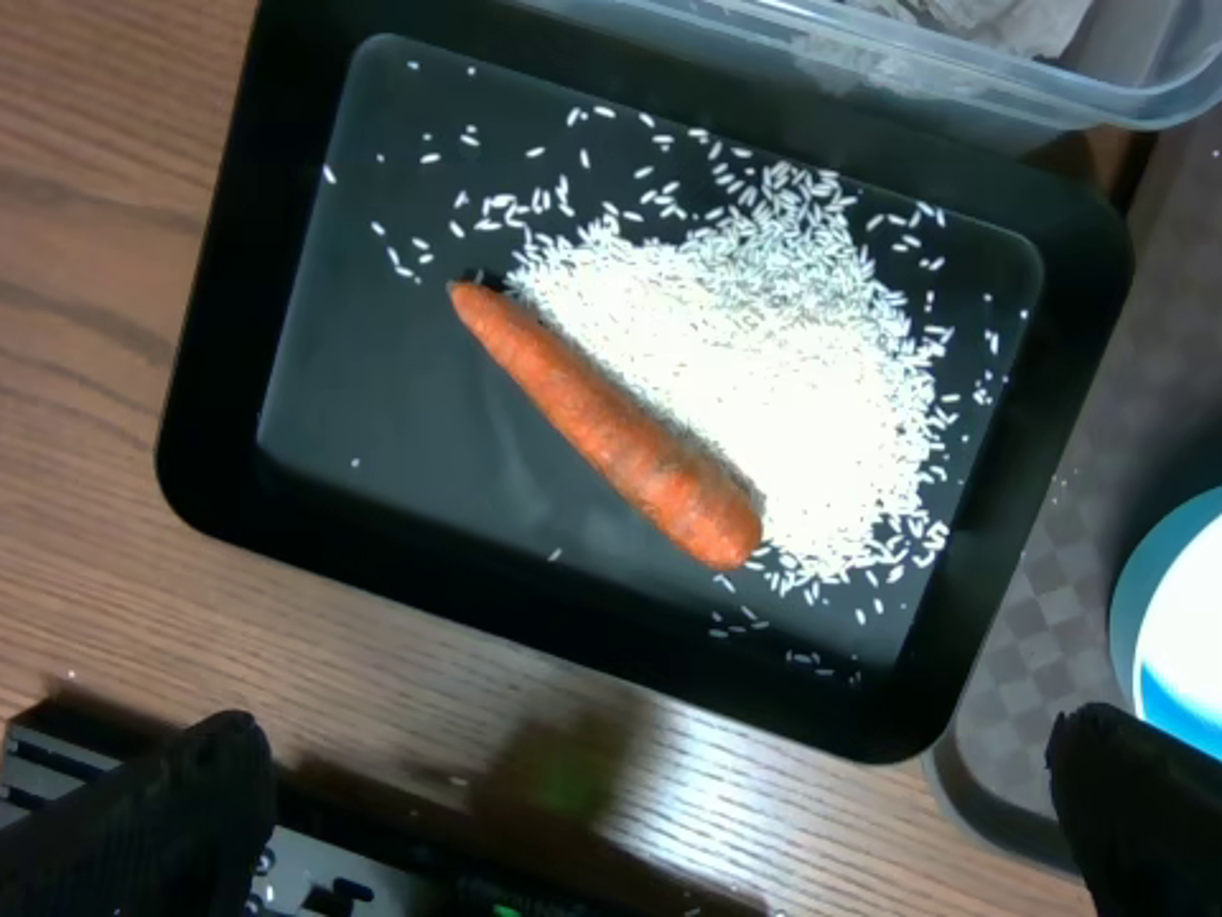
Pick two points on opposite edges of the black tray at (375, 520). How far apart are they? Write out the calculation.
True size ≈ 28.0 cm
Edges: (211, 211), (1039, 497)
Size in the image = sqrt((1039 - 211)^2 + (497 - 211)^2) = 876 px
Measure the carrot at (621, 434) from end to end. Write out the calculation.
True size ≈ 13.3 cm
Edges: (458, 284), (750, 553)
Size in the image = sqrt((750 - 458)^2 + (553 - 284)^2) = 397 px
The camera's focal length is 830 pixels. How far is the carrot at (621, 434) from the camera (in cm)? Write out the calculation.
Distance = focal length * true size / size in the image = 830 * 13.3 / 397 = 27.8 cm
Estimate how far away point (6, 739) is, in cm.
31.7
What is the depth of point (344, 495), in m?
0.304
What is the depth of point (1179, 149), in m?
0.260
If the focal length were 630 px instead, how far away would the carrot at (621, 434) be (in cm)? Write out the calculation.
Distance = focal length * true size / size in the image = 630 * 13.3 / 397 = 21.1 cm
